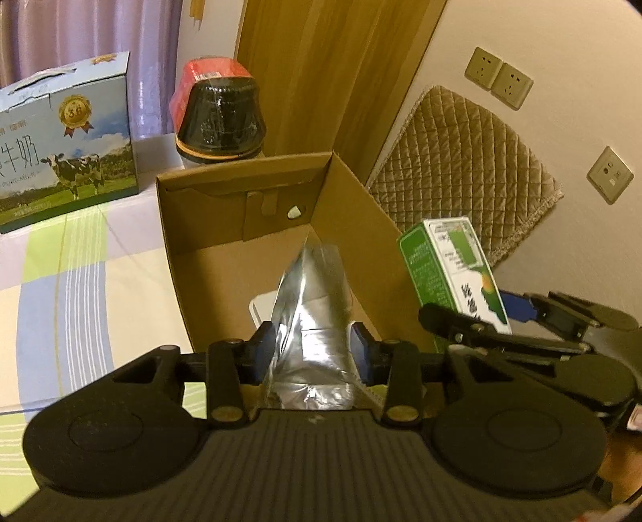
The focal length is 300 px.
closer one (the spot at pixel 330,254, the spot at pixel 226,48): the spot at pixel 330,254
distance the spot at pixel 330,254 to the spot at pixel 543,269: 65.6 centimeters
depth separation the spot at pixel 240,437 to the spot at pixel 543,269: 49.3 centimeters
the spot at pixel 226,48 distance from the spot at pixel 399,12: 40.2 centimeters
